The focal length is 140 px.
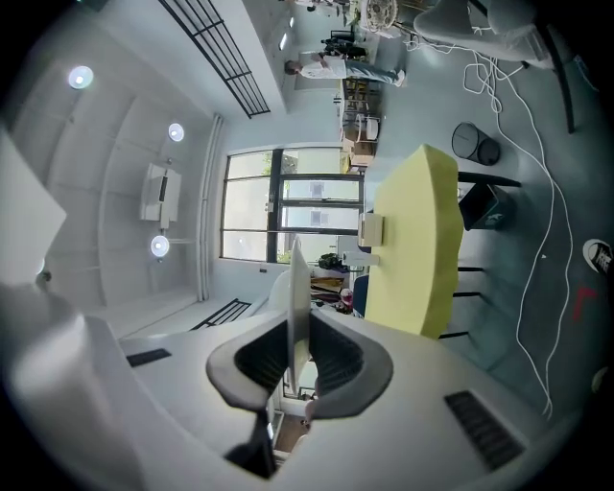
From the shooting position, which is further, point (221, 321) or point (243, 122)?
point (243, 122)

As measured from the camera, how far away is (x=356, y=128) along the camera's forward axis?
2.822 metres

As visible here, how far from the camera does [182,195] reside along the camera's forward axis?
401.7cm

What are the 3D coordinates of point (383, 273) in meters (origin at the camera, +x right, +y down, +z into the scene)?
(0.475, 0.186, 0.815)

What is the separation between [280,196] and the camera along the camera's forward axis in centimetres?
413.3

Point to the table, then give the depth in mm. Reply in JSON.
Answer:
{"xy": [418, 240], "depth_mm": 482}

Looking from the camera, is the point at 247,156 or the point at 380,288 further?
the point at 247,156

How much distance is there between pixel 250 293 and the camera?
4.117m

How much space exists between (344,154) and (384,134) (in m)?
1.789

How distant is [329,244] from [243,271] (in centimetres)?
268.7

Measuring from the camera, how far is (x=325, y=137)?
3.562 meters

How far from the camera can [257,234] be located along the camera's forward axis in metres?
4.313

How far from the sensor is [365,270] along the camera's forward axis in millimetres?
2487

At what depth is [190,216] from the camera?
4.064 meters

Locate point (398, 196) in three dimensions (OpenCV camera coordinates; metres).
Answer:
(0.468, -0.239, 0.638)

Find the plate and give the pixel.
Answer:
(299, 279)

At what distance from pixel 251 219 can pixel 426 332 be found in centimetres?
460.3

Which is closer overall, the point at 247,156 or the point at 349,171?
the point at 349,171

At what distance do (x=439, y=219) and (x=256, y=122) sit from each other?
220.72 inches
